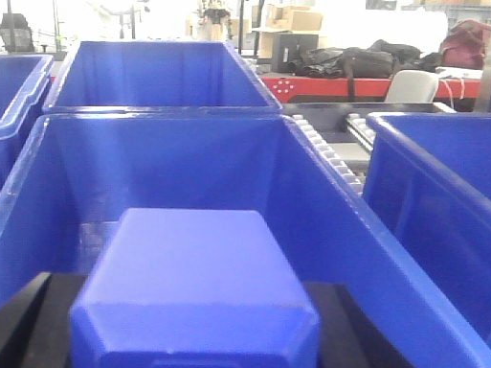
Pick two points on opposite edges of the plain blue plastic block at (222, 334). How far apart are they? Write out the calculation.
Actual span ≈ 4.0 cm
Edge pixels: (72, 333), (317, 335)
Span in the image = sqrt((317 - 72)^2 + (335 - 333)^2) = 245 px
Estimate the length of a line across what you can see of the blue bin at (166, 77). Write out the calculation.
Actual span ≈ 34.4 cm
Edge pixels: (56, 77), (256, 77)
Span in the image = 256 - 56 = 200 px
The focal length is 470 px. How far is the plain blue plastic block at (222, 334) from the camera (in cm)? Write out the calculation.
Depth = focal length * actual span / span in the image = 470 * 4.0 / 245 = 7.7 cm
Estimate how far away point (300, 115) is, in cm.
116.8
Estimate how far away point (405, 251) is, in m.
0.396
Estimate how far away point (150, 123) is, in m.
0.659
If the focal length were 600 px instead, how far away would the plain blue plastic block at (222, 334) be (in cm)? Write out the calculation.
Depth = focal length * actual span / span in the image = 600 * 4.0 / 245 = 9.8 cm
